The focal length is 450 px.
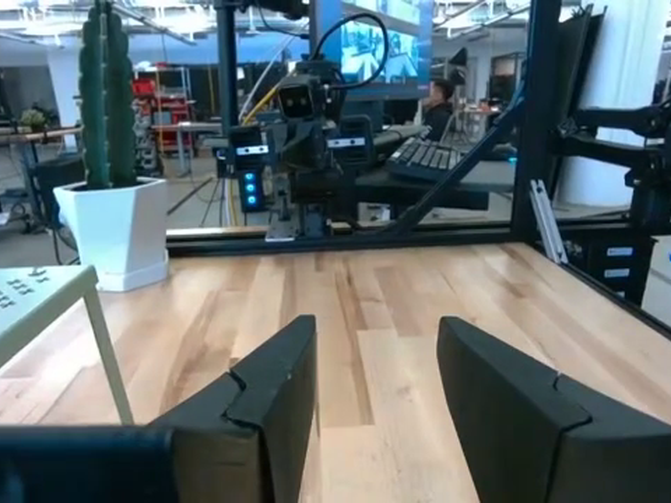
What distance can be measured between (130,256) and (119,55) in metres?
0.257

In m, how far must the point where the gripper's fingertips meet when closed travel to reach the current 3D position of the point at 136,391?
0.313

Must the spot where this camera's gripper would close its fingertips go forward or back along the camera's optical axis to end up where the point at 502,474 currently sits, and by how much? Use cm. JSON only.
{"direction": "back", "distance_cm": 3.5}

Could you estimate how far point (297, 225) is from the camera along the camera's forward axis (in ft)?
2.345

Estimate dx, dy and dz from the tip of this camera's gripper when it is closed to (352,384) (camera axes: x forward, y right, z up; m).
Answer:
(0.257, 0.003, -0.088)

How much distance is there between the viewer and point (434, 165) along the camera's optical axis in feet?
2.983

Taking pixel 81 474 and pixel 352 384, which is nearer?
pixel 81 474

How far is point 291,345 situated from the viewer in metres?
0.086

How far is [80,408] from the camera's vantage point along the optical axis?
0.356m

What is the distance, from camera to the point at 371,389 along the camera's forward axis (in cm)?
36.5

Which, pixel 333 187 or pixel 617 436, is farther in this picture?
pixel 333 187

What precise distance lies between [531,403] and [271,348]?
0.046 metres

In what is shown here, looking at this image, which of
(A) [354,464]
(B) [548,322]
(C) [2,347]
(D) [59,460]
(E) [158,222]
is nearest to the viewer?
(D) [59,460]

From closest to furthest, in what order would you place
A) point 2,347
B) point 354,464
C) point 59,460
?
point 59,460, point 2,347, point 354,464

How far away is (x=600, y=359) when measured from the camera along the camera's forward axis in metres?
0.397

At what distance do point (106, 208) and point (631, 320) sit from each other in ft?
2.071

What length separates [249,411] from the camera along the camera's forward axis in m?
0.062

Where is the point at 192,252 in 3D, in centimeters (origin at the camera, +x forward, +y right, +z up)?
(64.3, -20.3, -0.1)

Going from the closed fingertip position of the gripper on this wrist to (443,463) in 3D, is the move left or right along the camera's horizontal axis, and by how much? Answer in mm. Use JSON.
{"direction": "right", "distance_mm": 59}

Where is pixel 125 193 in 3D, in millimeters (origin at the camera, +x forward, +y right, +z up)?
(590, -274, 76)

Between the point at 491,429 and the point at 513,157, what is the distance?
2.499 ft

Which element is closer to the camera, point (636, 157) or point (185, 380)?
point (185, 380)

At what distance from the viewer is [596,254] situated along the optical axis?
0.738 meters

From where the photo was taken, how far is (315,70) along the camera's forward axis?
0.579 meters

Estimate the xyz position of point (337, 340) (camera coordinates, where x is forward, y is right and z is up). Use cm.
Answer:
(43.0, 0.2, -8.4)

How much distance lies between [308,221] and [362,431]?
1.459ft

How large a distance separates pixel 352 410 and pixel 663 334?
0.327 metres
